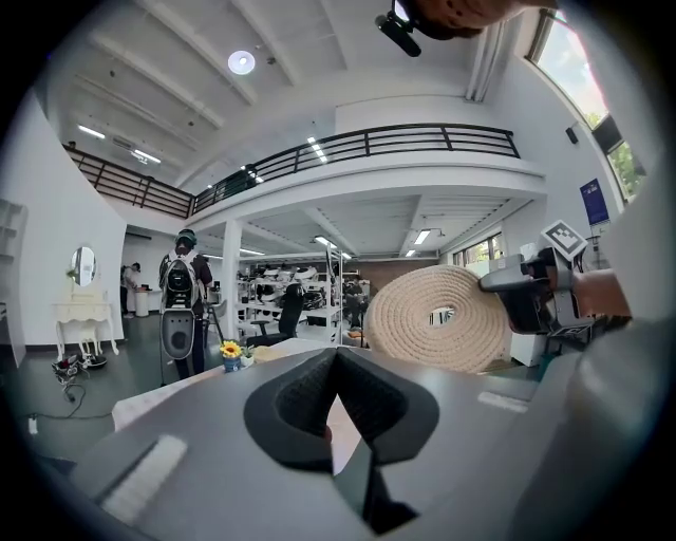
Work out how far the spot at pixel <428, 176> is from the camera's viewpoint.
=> Somewhere near 5.6 ft.
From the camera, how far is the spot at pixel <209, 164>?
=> About 12.5 ft from the camera.
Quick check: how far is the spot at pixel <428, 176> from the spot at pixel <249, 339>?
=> ~9.9 ft
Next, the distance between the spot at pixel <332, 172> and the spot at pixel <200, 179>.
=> I get 23.5 ft.
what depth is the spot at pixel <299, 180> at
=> 7.1 ft, roughly.
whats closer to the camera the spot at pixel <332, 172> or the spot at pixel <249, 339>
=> It's the spot at pixel <249, 339>.
